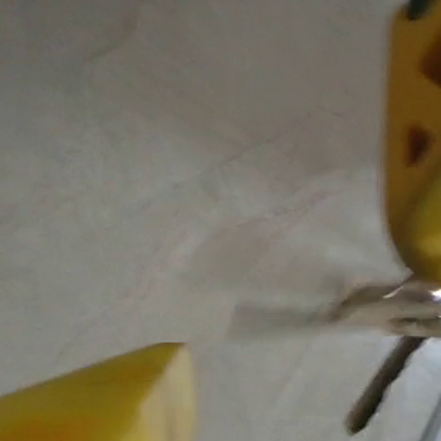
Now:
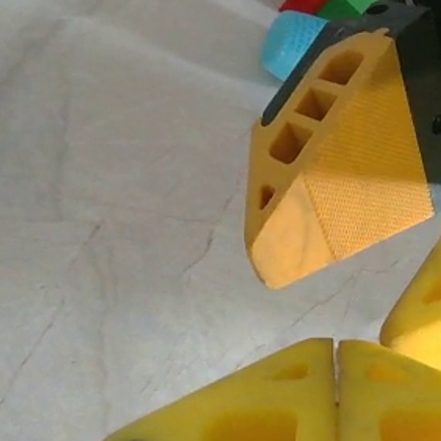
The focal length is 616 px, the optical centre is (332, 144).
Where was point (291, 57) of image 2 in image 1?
out of view
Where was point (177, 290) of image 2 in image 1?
[72, 86]
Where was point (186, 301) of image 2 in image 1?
[84, 105]
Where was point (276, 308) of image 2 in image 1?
[206, 138]
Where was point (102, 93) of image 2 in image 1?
out of view
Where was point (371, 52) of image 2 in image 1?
moved
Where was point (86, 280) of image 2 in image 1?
out of view
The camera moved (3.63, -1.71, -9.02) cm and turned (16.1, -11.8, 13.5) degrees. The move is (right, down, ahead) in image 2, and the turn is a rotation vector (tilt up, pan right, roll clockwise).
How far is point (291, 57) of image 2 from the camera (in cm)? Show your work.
In image 1: out of view, so can't triangulate
Depth by eye ~ 34.2 cm
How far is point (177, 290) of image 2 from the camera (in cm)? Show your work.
In image 1: (72, 86)
Lens distortion: small
With the camera's turn undone = (72, 86) rotated by (-16.1, 11.8, -13.5) degrees = (221, 304)
Shift in x = 221 - 177 = 44 px
Pixels from centre = 221 - 332 = -111 px
Depth = (focal length * move right - pixels from centre * move ahead) / shift = (616 * 3.63 - (-111) * (-9.02)) / 44 = (2236.08 - 1001.22) / 44 = 1234.86 / 44 = 28.1 cm
